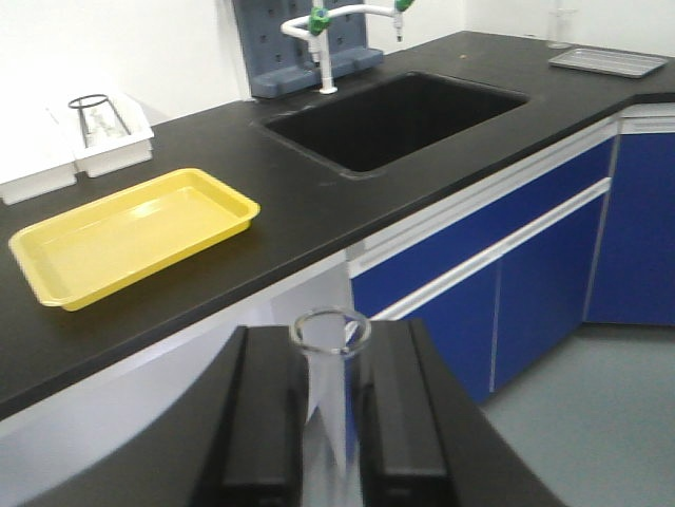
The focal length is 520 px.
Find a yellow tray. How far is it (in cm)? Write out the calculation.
Pixel: (95, 248)
Edge pixels: (28, 280), (226, 185)
Apparent span = sqrt((226 - 28)^2 + (280 - 185)^2) = 220 px
Actual span ≈ 32.5 cm
Distance = focal length * actual span / apparent span = 520 * 32.5 / 220 = 76.8 cm
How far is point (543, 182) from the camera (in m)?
1.099
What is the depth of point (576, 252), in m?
1.311
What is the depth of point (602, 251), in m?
1.370
